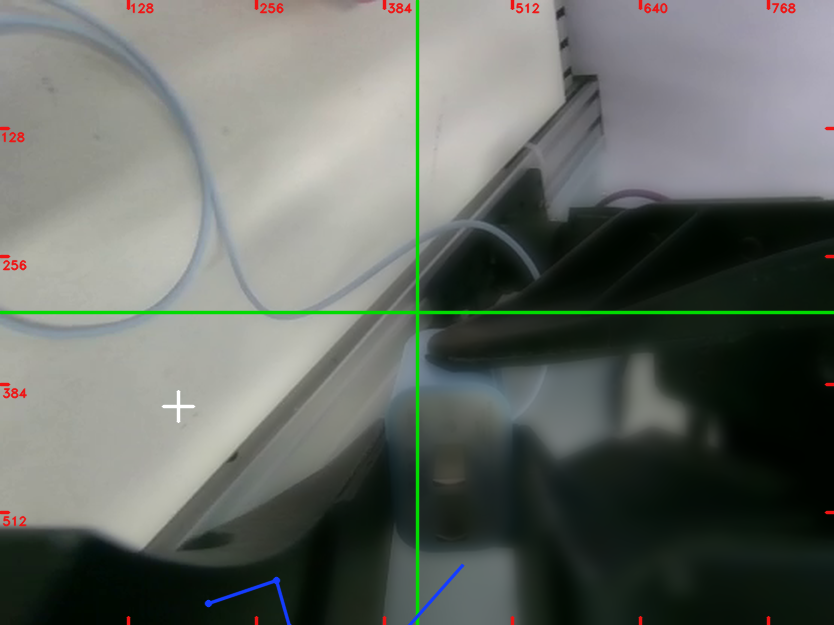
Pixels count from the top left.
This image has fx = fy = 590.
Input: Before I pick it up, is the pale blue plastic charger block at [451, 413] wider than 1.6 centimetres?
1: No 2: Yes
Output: 2
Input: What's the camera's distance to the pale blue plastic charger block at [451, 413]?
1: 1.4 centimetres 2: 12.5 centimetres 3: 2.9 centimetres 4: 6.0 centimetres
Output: 2
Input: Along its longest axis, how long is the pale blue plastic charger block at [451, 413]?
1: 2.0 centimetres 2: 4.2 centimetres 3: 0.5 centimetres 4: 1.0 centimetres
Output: 2
